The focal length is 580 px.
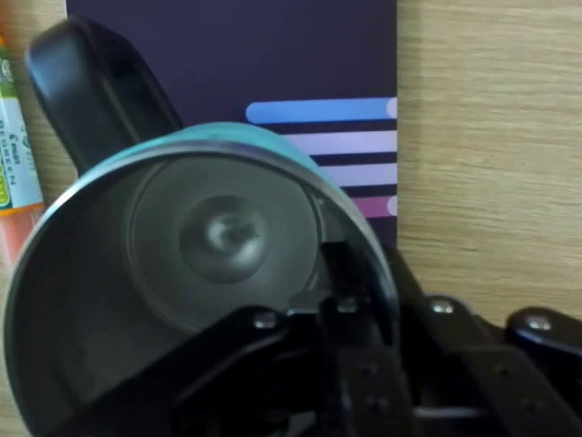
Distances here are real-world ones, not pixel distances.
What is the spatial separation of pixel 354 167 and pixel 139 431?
0.174m

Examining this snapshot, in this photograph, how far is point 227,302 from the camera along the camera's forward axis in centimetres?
20.5

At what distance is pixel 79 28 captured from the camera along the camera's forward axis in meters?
0.161

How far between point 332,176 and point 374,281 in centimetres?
10.4

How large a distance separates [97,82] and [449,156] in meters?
0.162

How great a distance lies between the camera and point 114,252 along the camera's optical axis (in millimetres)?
183

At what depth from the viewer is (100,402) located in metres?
0.094

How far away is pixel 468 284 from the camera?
272 millimetres

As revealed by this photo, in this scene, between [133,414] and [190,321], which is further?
[190,321]

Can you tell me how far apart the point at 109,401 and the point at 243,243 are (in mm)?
111

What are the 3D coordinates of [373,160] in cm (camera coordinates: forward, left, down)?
(24.7, -3.5, -2.4)

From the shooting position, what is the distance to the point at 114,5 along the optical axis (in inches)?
8.85

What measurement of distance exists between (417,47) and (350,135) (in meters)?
0.051

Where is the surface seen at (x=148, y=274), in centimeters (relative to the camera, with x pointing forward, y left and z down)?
(19.5, 4.9, 1.9)

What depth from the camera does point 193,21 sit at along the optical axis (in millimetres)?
230

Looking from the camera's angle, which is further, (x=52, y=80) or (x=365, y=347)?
(x=52, y=80)

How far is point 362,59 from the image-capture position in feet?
0.789

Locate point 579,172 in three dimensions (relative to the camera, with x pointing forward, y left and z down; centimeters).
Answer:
(27.1, -13.0, -2.1)

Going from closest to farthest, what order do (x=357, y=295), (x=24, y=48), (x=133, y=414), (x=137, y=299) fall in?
(x=133, y=414)
(x=357, y=295)
(x=137, y=299)
(x=24, y=48)

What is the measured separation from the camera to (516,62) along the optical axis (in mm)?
260

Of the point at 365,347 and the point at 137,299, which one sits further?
the point at 137,299

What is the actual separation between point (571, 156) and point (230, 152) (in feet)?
0.644

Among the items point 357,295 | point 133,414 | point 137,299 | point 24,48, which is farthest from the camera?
point 24,48
